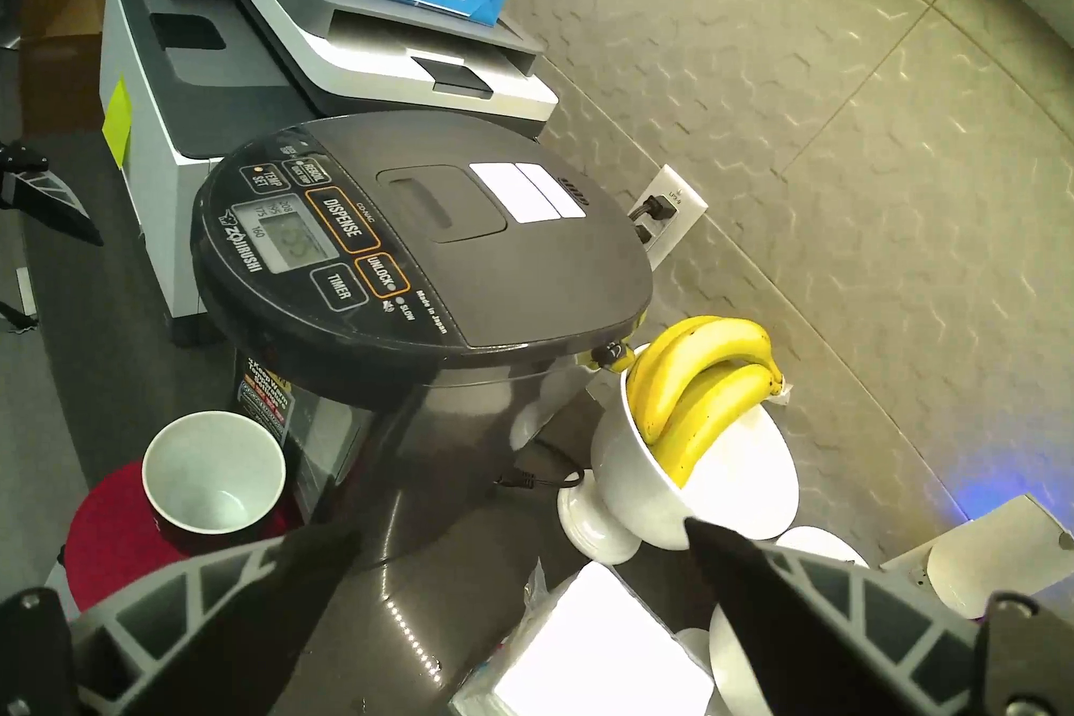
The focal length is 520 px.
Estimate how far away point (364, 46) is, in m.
0.408
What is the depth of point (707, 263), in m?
0.599
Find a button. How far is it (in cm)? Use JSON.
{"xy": [339, 285], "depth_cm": 21.6}
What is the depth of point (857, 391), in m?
0.525
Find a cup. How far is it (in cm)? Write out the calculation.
Location: (215, 465)
Opposite edges: (148, 501), (283, 456)
Size in pixels = √((283 − 148)² + (501 − 456)²) = 142 px
Actual size ≈ 9.7 cm
Distance from the camera = focal length × actual size ÷ size in pixels = 520 × 9.7 ÷ 142 = 35.5 cm
